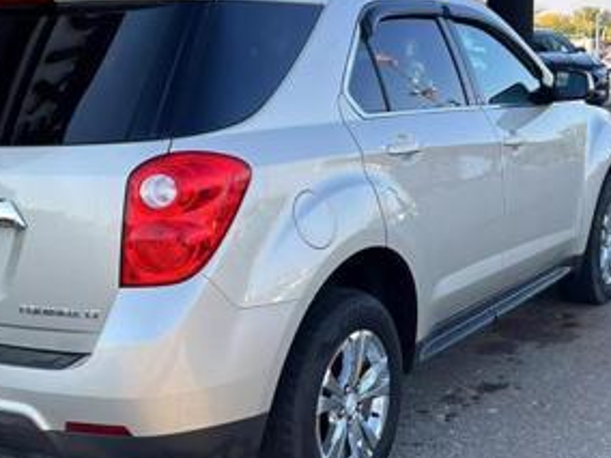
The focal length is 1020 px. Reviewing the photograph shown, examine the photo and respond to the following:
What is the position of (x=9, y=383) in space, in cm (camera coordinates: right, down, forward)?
(-83, 43, 281)

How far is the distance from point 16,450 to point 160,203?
2.83 ft

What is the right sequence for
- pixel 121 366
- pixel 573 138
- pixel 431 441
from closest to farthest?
pixel 121 366, pixel 431 441, pixel 573 138

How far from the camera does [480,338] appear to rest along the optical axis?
17.7ft

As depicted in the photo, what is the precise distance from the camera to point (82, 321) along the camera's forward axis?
2778 millimetres

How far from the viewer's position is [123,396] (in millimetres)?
2717

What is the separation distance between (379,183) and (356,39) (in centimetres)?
53

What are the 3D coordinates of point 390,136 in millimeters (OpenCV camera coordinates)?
(294, -322, 3590)

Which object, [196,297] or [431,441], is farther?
[431,441]

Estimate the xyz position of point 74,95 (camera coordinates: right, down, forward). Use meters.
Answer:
(-0.67, -0.38, 2.92)

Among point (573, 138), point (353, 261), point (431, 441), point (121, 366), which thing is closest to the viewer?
point (121, 366)

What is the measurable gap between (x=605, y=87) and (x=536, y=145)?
18.9 meters

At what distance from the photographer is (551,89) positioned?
5.02 metres

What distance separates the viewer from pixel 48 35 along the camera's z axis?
308cm

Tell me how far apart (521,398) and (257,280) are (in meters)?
2.02

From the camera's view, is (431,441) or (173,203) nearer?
(173,203)

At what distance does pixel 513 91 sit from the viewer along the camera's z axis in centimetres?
473

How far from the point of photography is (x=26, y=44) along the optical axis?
310 cm

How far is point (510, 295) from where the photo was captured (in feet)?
15.3

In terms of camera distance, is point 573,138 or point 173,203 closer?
point 173,203

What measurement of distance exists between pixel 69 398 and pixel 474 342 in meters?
2.97

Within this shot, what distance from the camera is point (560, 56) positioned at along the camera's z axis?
21296 millimetres

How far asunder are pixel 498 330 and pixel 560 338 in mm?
338
